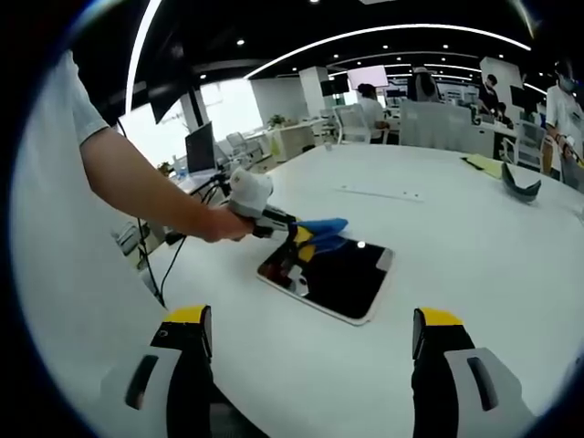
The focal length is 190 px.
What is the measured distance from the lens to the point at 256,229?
13.56 inches

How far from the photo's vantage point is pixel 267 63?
139.54 inches

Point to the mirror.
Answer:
(342, 276)

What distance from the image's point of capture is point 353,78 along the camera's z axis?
226.2cm

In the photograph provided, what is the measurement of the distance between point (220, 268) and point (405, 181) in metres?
0.596

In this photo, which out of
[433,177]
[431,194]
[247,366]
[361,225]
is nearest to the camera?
[247,366]

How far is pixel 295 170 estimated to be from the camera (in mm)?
878

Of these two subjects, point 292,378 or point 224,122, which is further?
point 224,122

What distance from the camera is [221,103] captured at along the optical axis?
153.18 inches

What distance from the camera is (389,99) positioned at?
4776 mm

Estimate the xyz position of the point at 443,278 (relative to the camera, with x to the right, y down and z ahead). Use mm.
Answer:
(231, 93, 247)

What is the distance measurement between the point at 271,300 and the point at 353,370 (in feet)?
0.589

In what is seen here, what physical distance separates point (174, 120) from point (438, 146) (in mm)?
4757

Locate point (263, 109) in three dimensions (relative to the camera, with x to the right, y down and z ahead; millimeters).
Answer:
(-1198, -3279, 4807)

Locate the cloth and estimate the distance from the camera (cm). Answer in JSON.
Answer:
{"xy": [321, 228], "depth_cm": 39.0}

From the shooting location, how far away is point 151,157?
2975mm

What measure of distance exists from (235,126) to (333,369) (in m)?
5.321

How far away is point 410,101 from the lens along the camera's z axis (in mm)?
843

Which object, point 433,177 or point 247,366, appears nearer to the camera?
point 247,366
